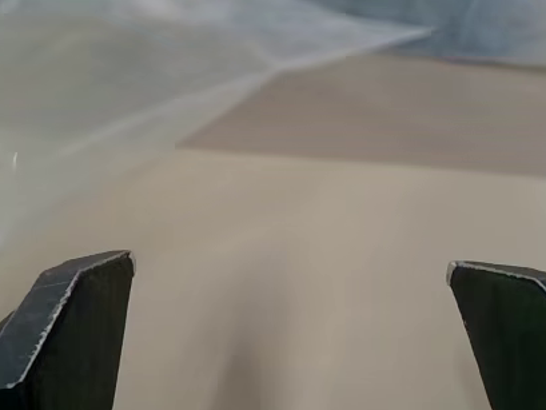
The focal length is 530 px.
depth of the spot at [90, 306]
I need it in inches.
3.0 in

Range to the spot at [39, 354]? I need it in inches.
2.4 in

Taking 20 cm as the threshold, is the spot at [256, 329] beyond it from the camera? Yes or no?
no

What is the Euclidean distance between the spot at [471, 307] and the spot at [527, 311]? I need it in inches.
0.7 in

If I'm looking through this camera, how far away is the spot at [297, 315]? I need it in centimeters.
14.2 cm

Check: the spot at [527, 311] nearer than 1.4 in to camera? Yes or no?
no

